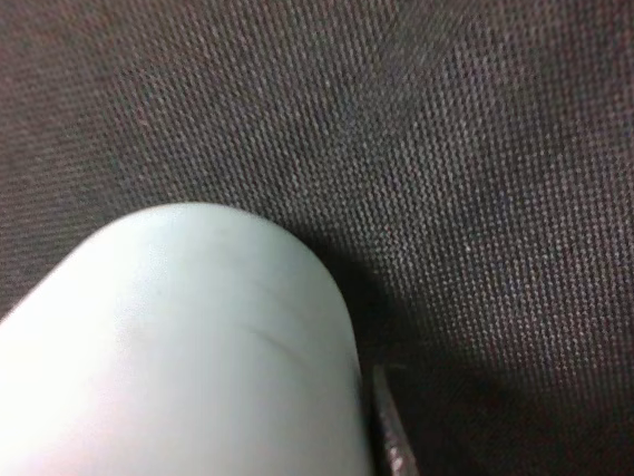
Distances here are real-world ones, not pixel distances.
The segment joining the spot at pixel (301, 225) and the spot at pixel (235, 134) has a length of 2.8 centimetres.
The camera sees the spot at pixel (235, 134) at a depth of 16.8 centimetres.
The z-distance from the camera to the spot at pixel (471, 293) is 17.4 centimetres.
